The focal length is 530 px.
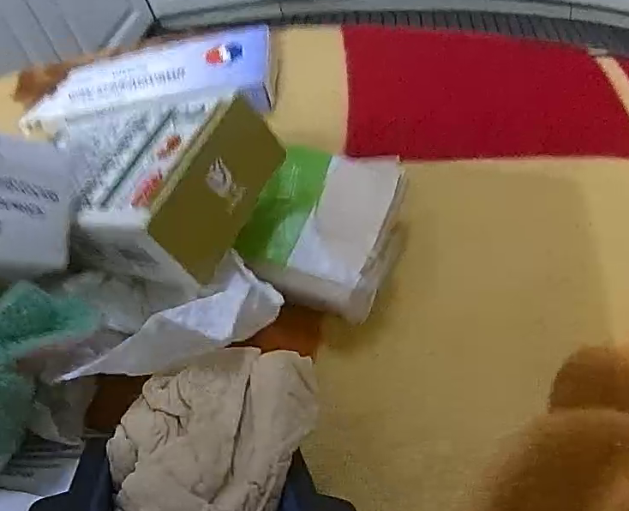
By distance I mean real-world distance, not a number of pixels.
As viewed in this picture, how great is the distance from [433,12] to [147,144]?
1.33 metres

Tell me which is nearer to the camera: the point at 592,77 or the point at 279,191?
the point at 279,191

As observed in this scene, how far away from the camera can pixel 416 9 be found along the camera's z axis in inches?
50.23

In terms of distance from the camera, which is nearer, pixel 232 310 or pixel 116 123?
pixel 232 310

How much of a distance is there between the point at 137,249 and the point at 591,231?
0.15 meters

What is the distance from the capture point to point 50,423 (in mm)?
122

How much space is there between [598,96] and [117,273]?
8.39 inches

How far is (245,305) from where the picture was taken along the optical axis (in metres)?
0.12

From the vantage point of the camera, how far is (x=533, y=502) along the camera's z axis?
11.9 centimetres

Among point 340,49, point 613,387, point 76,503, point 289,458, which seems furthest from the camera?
point 340,49

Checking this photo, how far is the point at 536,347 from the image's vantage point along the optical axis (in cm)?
14.5

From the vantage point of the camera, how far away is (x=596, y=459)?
0.403ft

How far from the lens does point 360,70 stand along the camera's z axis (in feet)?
0.79

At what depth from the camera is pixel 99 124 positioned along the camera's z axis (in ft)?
0.56

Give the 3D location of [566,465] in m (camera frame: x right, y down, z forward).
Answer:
(0.071, 0.052, 0.123)

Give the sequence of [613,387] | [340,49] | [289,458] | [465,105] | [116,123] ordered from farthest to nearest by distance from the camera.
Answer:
1. [340,49]
2. [465,105]
3. [116,123]
4. [613,387]
5. [289,458]

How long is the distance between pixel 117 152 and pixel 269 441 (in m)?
0.10

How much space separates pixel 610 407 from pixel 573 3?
1379mm

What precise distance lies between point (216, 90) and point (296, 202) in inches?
3.35

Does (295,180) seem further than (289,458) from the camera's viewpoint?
Yes

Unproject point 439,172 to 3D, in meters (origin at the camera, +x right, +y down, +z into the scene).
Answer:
(0.047, -0.031, 0.191)

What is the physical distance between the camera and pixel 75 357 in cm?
12.2

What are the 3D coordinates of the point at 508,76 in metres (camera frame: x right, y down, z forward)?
(0.092, -0.082, 0.223)
